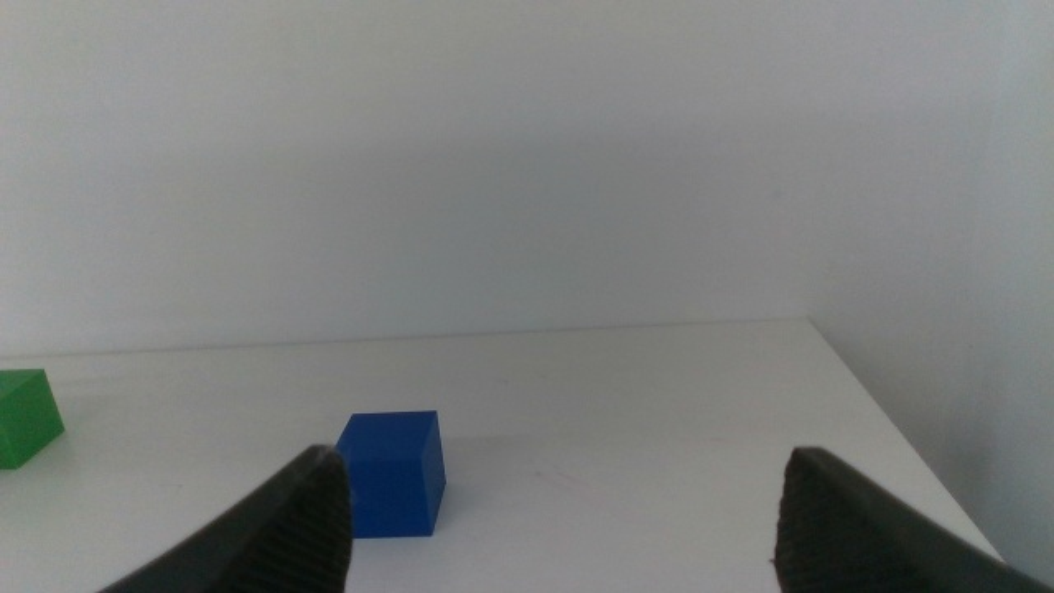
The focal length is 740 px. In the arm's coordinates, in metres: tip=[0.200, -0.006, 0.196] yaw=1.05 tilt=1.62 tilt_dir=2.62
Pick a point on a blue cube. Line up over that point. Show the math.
Blue cube: at (392, 471)
Spot straight below the gripper: below the image
Error right in the image ≈ -0.088 m
Error up in the image ≈ 0.244 m
Image right, in the arm's axes = (cos(yaw), sin(yaw)) = (cos(1.05), sin(1.05)) = (0.498, 0.867)
Image up, in the arm's axes = (-sin(yaw), cos(yaw)) = (-0.867, 0.498)
Move = error right × image right + error up × image up = -0.088 × (0.498, 0.867) + 0.244 × (-0.867, 0.498) = (-0.255, 0.045) m
Target = tip + move = (0.200, -0.006) + (-0.255, 0.045) = (-0.055, 0.039) m
Distance to move = √((-0.255)² + 0.045²) = 0.259 m
Lined up to begin with (within 0.02 m)? 0.259 ≥ 0.02, so no
